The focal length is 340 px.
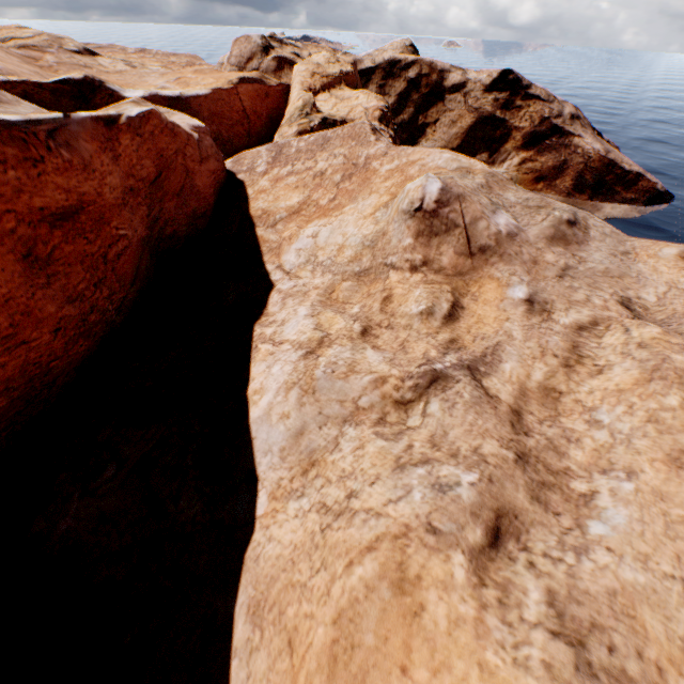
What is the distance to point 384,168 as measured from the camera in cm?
1723

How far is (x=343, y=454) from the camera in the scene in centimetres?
897

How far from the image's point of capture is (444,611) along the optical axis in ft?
19.9

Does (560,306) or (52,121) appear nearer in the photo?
(52,121)

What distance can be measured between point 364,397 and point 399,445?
1.86 metres

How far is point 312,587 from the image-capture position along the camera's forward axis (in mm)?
6965

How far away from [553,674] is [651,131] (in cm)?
8689

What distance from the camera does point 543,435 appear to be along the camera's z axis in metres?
9.03

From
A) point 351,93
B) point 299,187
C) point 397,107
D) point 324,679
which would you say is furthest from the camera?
point 397,107

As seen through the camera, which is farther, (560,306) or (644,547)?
(560,306)

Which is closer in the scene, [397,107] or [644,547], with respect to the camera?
[644,547]

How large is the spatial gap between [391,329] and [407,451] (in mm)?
4652

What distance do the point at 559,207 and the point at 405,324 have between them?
8.25 m

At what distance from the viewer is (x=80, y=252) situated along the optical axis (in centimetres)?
1071

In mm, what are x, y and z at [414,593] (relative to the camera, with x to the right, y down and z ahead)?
(1336, 4663, 6336)

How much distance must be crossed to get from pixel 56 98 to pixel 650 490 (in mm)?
35471

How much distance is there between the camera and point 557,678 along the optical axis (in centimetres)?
536

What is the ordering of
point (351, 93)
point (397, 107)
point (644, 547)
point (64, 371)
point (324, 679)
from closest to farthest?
1. point (324, 679)
2. point (644, 547)
3. point (64, 371)
4. point (351, 93)
5. point (397, 107)

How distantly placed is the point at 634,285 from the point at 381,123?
82.1 ft

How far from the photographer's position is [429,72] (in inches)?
1467

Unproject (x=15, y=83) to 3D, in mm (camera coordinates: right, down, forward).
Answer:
(-20108, -15896, 21062)

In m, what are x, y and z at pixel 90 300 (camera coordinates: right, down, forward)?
(-8.42, -1.38, 11.44)

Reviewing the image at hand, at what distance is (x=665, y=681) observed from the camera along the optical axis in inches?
207
